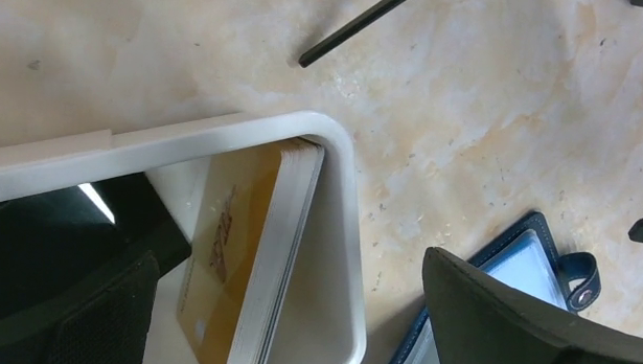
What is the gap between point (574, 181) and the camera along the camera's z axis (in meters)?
0.267

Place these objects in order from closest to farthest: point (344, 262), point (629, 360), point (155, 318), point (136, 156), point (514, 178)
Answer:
point (629, 360) < point (136, 156) < point (344, 262) < point (155, 318) < point (514, 178)

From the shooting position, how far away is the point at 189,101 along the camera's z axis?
0.174m

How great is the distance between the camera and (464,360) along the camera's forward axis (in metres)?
0.113

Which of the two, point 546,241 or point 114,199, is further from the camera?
point 546,241

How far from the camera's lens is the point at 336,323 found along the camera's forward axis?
156mm

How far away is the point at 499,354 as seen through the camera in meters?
0.095

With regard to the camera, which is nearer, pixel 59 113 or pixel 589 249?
pixel 59 113

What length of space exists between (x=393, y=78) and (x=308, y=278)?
98mm

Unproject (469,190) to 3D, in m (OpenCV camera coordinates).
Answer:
(0.076, 0.005, 0.239)

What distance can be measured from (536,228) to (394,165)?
10.2cm

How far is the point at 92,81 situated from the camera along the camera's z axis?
0.159 meters

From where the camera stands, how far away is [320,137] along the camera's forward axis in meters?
0.133

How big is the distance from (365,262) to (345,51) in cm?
10.1

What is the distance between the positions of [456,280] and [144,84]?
12.8 cm

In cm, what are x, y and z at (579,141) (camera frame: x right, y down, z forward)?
(14.3, -2.2, 25.9)

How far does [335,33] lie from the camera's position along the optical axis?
18.0 centimetres

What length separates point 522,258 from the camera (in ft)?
0.823

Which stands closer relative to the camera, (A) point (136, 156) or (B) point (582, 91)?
(A) point (136, 156)

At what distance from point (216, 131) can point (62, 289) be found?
0.090m

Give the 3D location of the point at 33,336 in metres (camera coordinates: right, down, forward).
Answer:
(-0.051, 0.027, 0.076)

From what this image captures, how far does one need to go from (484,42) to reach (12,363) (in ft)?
0.711

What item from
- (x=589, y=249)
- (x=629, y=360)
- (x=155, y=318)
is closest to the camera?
(x=629, y=360)
